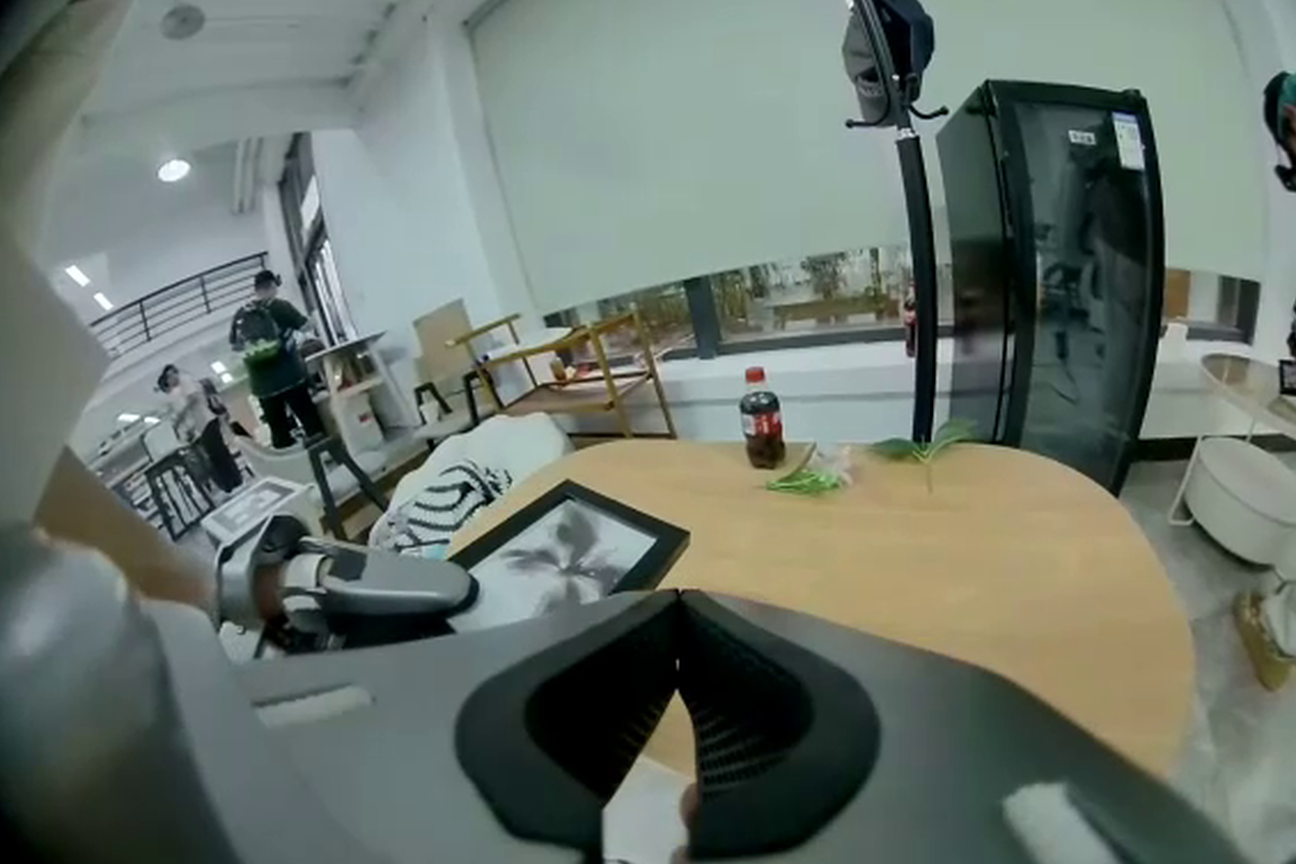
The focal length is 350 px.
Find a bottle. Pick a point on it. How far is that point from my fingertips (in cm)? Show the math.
Where the fingertips would meet: at (664, 580), depth ~ 10.7 cm
Bottle: at (760, 404), depth ~ 48.4 cm
Forward = object depth - fingertip depth = 48.4 - 10.7 = 37.7 cm
Right of the fingertips ~ 11.2 cm
Down from the fingertips ~ -7.2 cm
Distance = sqrt(forward**2 + right**2 + down**2) = sqrt(37.7**2 + 11.2**2 + (-7.2)**2) = 40.0 cm
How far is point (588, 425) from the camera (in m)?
1.615
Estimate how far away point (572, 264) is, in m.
1.505
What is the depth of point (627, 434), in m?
1.052
